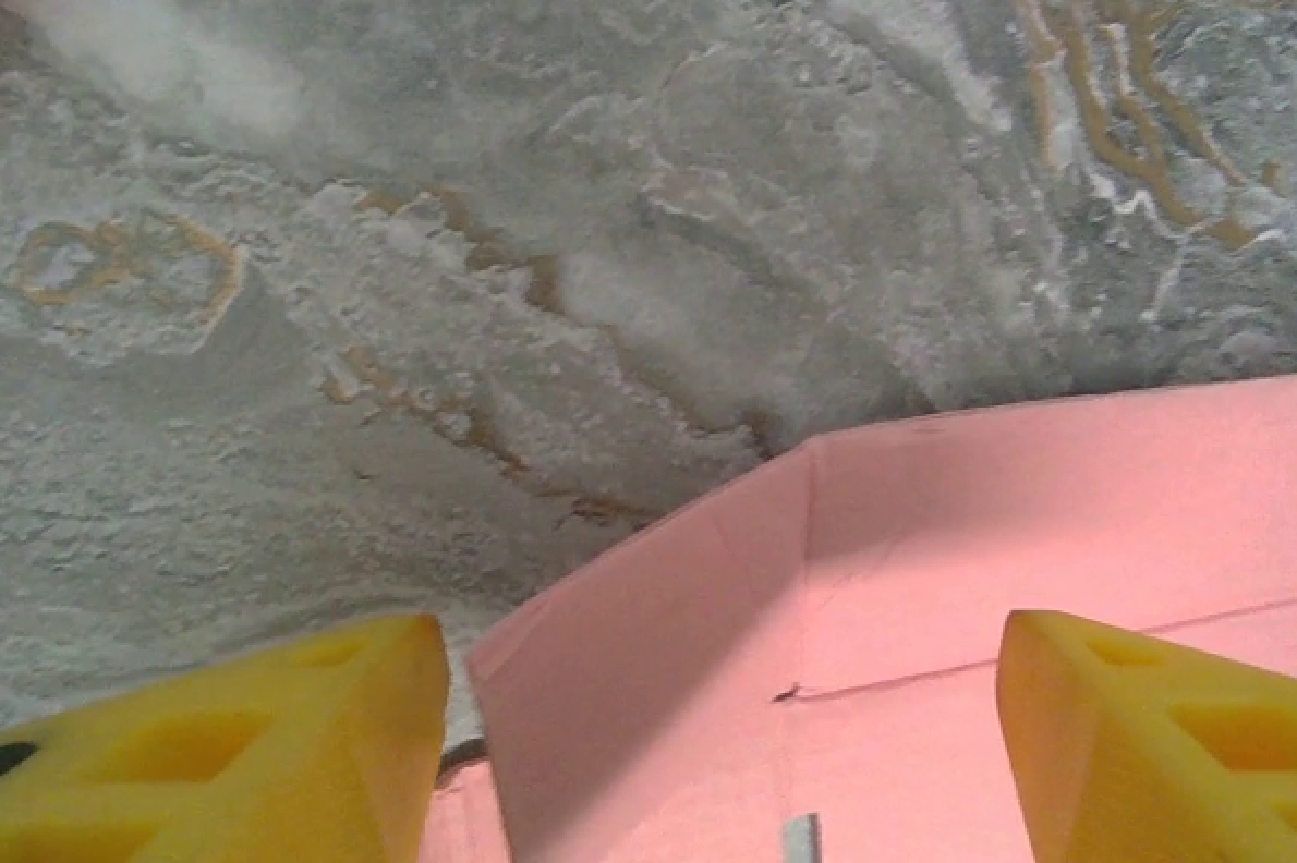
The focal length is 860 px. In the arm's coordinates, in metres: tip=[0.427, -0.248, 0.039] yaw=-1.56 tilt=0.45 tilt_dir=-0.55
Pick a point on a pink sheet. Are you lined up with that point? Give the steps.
Pink sheet: pixel (1217, 519)
Spot straight below the gripper: (681, 596)
Gap right in the picture ≈ 0.080 m
Gap up in the picture ≈ 0.006 m
Picture right, in the arm's axes = (cos(yaw), sin(yaw)) = (cos(-1.56), sin(-1.56)) = (0.011, -1.000)
Picture up, in the arm's axes = (-sin(yaw), cos(yaw)) = (1.000, 0.011)
Move = gap right × picture right + gap up × picture up = 0.080 × (0.011, -1.000) + 0.006 × (1.000, 0.011) = (0.007, -0.080) m
Goal = tip + move = (0.427, -0.248) + (0.007, -0.080) = (0.434, -0.328) m
Distance to move = √(0.007² + (-0.080)²) = 0.080 m
Lined up (within 0.02 m)? 0.080 ≥ 0.02, so no
